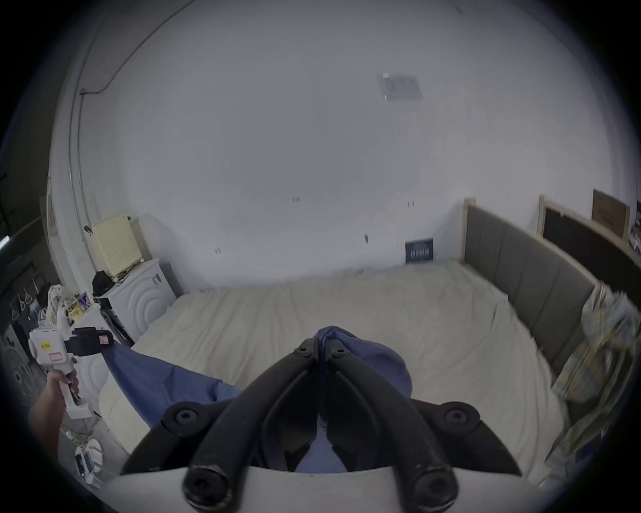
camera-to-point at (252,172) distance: 93.1 cm
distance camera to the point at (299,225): 103.1 cm
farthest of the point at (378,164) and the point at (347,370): The point at (378,164)
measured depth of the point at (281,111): 79.2 cm
